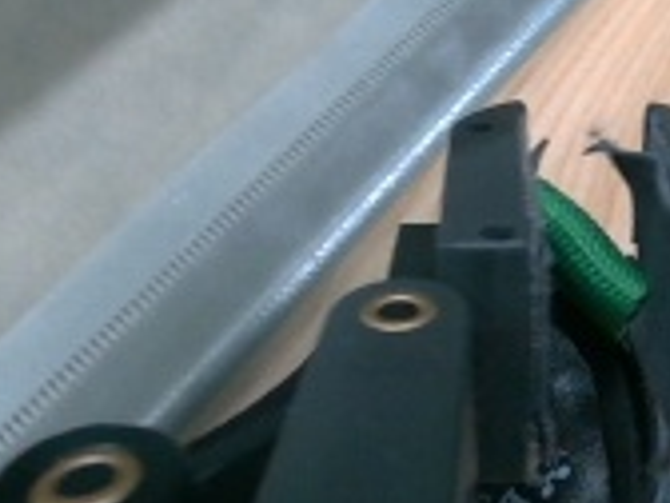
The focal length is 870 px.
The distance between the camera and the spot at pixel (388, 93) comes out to 0.216 m.
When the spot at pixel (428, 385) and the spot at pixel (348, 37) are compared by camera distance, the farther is the spot at pixel (348, 37).
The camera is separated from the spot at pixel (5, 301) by 0.203 m.
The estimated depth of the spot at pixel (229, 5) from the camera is 0.229 m.
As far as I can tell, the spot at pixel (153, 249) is 0.205 m from the camera.
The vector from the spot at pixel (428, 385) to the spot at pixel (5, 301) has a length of 0.154 m.
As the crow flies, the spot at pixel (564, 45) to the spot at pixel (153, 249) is 0.113 m.
